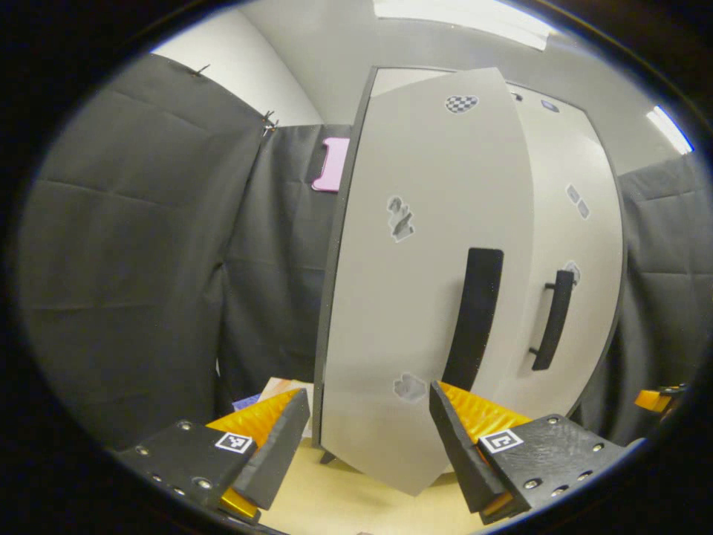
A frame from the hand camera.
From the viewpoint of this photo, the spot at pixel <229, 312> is 103.2 cm away.
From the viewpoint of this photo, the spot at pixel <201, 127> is 70.5 cm away.
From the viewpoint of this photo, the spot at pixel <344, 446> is 34.8 cm away.
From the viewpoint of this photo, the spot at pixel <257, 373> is 100.5 cm away.
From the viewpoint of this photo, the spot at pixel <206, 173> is 83.5 cm away.
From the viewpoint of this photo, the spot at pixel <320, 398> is 38.5 cm away.
